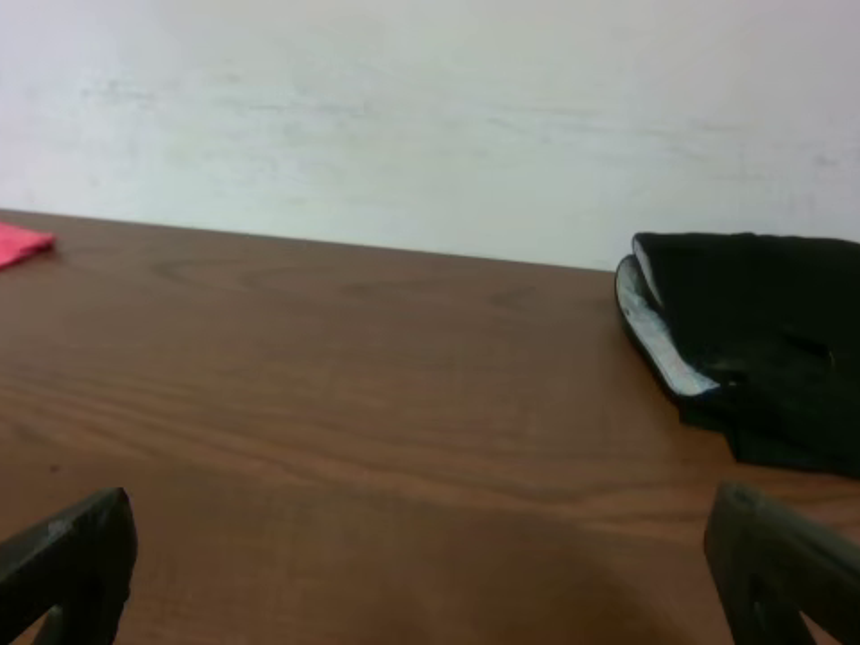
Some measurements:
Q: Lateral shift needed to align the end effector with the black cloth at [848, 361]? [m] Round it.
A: right 0.30
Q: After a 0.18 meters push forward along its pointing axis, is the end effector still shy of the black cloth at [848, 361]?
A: yes
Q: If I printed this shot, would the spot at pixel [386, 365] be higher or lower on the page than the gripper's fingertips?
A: higher
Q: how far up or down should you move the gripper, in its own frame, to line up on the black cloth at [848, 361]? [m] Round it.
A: down 0.12
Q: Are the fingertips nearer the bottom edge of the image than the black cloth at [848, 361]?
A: yes
